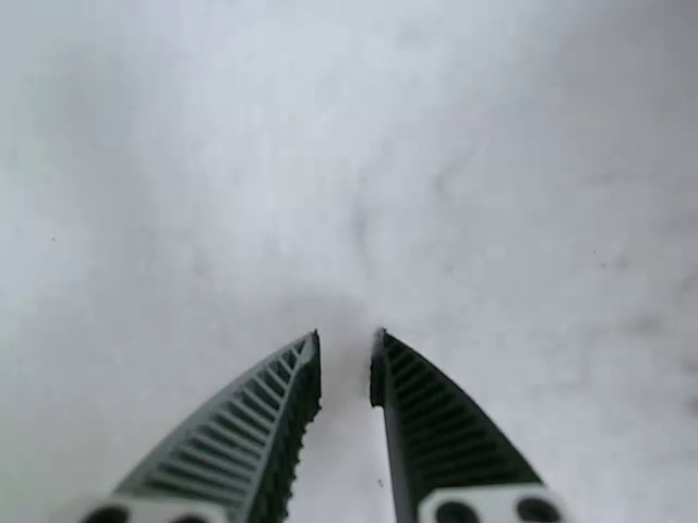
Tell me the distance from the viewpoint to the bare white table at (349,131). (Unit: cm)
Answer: 13.2 centimetres
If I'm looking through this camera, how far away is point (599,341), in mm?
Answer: 121 millimetres
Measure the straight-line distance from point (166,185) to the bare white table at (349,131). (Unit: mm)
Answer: 55 millimetres
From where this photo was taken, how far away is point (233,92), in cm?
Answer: 13.8 centimetres
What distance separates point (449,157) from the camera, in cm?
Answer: 12.7 centimetres
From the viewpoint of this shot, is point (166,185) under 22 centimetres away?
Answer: Yes
